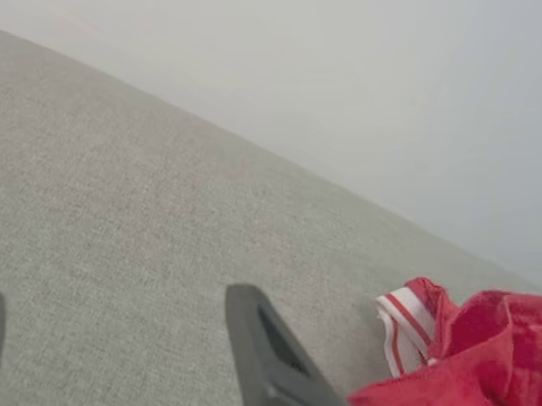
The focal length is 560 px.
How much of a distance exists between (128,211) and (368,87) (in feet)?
1.580

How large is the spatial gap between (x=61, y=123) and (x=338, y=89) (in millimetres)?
432

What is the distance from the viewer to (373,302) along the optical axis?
0.372m

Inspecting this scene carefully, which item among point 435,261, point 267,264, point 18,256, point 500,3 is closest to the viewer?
point 18,256

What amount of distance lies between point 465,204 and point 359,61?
0.241m

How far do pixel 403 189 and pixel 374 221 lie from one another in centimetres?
31.9

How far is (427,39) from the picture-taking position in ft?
2.336

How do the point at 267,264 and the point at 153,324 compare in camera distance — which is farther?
the point at 267,264

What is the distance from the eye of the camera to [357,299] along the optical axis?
365 mm

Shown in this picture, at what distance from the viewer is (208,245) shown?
33.4cm

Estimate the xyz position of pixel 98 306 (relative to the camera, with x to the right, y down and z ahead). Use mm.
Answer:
(-81, 49, 252)

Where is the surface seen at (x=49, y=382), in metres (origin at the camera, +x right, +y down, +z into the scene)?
(-0.089, 0.074, 0.210)

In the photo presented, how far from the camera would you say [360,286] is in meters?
0.381

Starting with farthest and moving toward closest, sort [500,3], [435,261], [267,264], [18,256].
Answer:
[500,3] > [435,261] > [267,264] > [18,256]

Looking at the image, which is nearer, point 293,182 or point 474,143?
point 293,182

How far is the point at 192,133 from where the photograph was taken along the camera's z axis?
1.562 ft

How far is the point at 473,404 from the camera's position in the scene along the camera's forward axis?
0.270 m

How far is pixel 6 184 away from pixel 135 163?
10.2 centimetres

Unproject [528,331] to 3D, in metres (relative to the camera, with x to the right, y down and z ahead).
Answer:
(0.114, 0.059, 0.281)

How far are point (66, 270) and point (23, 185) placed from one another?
0.226 feet

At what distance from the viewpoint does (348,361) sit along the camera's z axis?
0.312 meters

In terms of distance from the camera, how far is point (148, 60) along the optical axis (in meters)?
0.719
